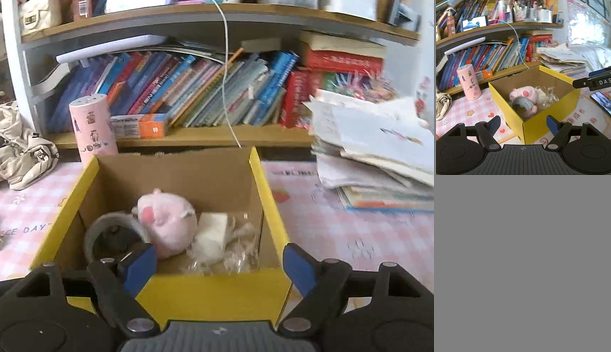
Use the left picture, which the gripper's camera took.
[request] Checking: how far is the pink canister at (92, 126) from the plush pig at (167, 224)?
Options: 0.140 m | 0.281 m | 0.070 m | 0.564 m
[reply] 0.281 m
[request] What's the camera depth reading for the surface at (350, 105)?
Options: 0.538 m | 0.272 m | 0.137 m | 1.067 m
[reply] 0.538 m
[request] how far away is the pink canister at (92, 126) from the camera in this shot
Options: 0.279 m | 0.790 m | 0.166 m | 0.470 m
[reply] 0.470 m
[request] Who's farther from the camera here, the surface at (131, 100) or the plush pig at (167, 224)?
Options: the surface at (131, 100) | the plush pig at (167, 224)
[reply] the surface at (131, 100)
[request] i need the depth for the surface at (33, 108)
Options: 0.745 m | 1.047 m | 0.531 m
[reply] 0.531 m
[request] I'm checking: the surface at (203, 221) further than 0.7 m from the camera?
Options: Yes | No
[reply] No
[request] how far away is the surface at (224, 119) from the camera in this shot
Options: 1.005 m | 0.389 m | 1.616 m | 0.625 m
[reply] 0.625 m
